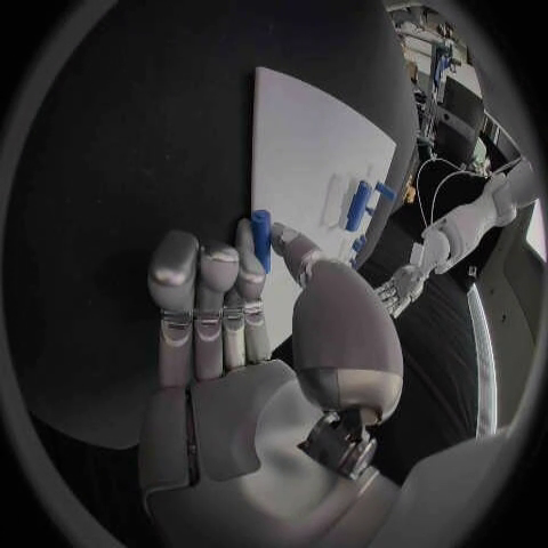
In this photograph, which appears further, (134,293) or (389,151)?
(389,151)

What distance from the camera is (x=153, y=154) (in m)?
0.06

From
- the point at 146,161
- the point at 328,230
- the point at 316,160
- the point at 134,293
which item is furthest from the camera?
the point at 328,230

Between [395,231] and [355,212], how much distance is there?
106.40 inches

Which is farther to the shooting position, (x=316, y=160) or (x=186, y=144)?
(x=316, y=160)

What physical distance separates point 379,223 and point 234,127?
0.65 metres

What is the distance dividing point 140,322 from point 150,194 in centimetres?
9.3

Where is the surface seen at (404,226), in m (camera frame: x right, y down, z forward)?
(2.421, -0.677, 2.085)

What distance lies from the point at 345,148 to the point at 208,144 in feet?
0.54

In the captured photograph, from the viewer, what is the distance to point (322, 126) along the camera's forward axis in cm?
11.8

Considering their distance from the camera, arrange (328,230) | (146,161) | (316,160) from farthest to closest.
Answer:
(328,230) > (316,160) > (146,161)

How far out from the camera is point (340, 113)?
12.0 cm

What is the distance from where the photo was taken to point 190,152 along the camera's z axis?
75mm

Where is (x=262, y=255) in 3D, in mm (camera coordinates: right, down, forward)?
(-7, -13, 138)

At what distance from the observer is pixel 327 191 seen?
177 mm

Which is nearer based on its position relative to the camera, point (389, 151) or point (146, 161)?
point (146, 161)

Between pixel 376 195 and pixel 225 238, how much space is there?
0.37 m

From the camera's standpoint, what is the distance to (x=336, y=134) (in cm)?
13.3

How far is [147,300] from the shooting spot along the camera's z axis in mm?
105

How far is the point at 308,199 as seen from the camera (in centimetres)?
16.4

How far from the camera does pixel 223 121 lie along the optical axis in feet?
0.25

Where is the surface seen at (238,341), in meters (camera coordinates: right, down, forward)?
(-0.021, 0.036, 0.096)

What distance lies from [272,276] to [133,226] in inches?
6.23
